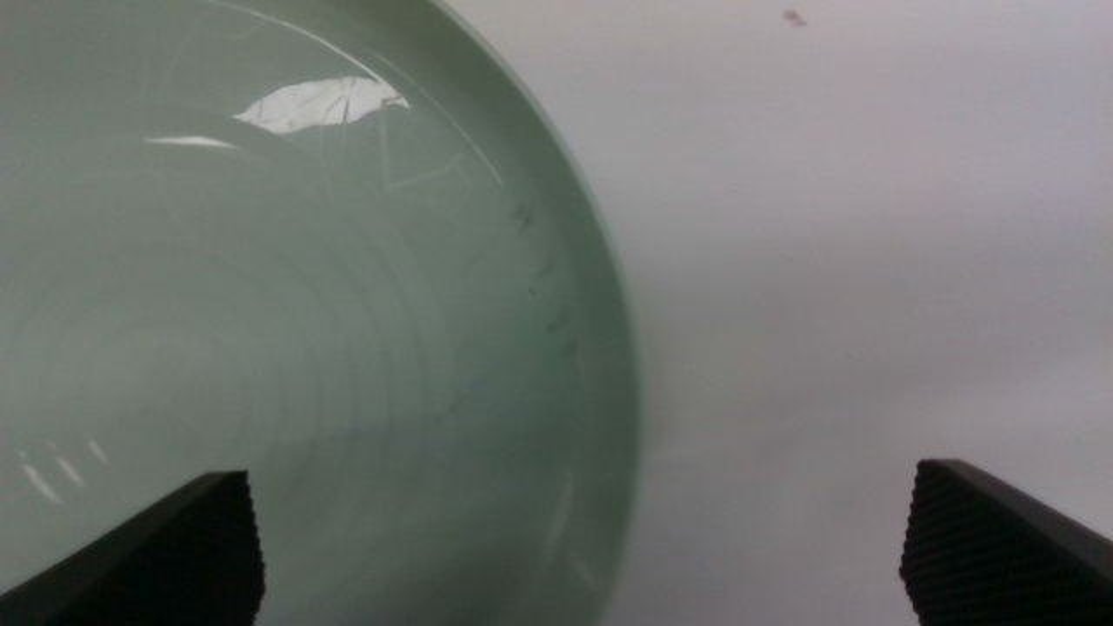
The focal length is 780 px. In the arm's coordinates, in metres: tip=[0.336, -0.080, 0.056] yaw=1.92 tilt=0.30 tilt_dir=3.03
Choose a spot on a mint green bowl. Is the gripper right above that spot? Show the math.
Mint green bowl: pixel (263, 313)
Where the gripper would land: (553, 449)
Offset right in the picture ≈ -0.059 m
Offset up in the picture ≈ 0.029 m
Picture right, in the arm's axes = (cos(yaw), sin(yaw)) = (cos(1.92), sin(1.92)) = (-0.342, 0.940)
Picture up, in the arm's axes = (-sin(yaw), cos(yaw)) = (-0.940, -0.342)
Move = offset right × picture right + offset up × picture up = -0.059 × (-0.342, 0.940) + 0.029 × (-0.940, -0.342) = (-0.007, -0.065) m
Target = tip + move = (0.336, -0.080) + (-0.007, -0.065) = (0.329, -0.145) m
Length of the move = √((-0.007)² + (-0.065)²) = 0.065 m
Lined up (within 0.02 m)? 0.065 ≥ 0.02, so no
